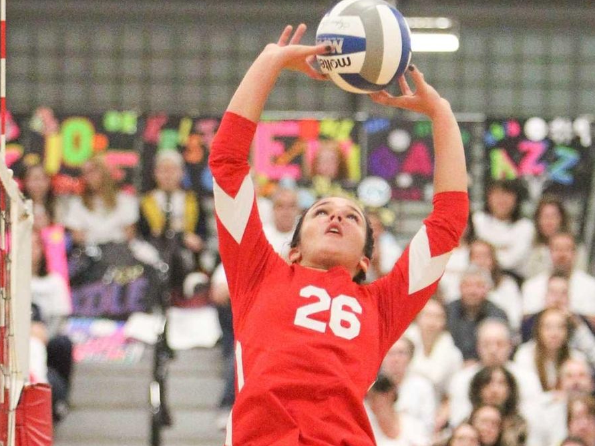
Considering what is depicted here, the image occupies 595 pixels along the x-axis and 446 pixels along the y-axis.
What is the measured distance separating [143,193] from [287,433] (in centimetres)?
1502

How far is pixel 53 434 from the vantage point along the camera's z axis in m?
18.5

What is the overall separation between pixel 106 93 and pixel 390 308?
21123mm

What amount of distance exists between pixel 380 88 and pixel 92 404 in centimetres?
999

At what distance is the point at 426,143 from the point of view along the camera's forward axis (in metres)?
23.3

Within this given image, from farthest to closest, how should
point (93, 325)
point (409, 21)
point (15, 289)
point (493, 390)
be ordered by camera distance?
point (409, 21)
point (93, 325)
point (493, 390)
point (15, 289)

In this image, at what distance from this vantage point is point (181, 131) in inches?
927

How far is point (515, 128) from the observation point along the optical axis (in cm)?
2343

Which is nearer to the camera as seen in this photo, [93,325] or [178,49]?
[93,325]

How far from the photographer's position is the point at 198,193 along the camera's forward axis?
22967 millimetres

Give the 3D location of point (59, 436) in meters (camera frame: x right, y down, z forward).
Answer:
(-1.60, 1.43, 18.37)

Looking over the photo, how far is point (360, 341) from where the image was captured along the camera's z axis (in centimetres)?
848

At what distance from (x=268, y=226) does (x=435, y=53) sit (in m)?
9.71

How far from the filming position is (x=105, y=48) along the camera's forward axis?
29.8 metres

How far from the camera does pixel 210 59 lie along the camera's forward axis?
29846mm

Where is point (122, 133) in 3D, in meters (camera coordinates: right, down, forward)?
(-1.52, -0.77, 23.73)

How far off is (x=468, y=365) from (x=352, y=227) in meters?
9.63

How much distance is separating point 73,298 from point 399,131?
402cm

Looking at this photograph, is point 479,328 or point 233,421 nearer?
point 233,421

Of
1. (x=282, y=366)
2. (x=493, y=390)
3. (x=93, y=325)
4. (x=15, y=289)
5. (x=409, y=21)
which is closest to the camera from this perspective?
(x=282, y=366)

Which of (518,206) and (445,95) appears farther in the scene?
(445,95)

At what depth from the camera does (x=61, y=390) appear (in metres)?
18.1

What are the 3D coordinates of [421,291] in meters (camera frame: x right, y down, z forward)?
(0.41, 0.23, 8.98)
